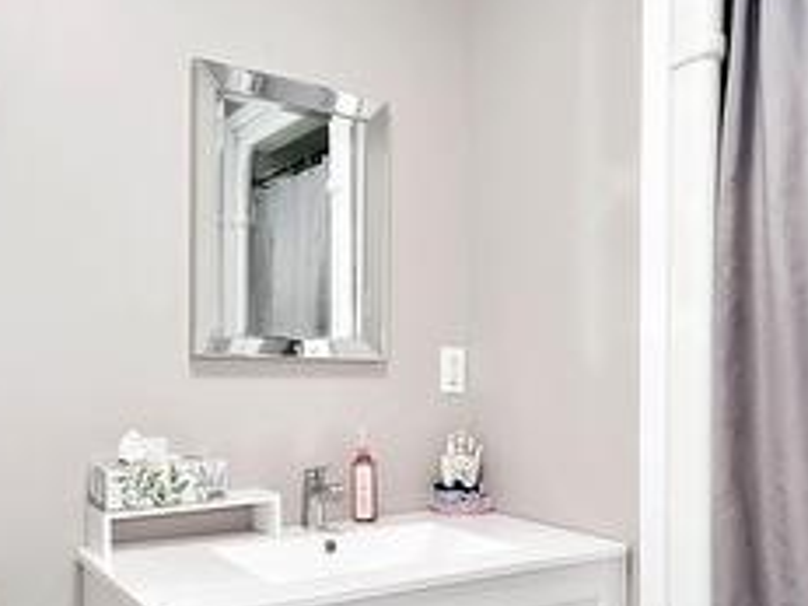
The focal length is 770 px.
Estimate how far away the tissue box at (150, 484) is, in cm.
153.3
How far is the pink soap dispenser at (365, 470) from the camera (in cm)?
187.7
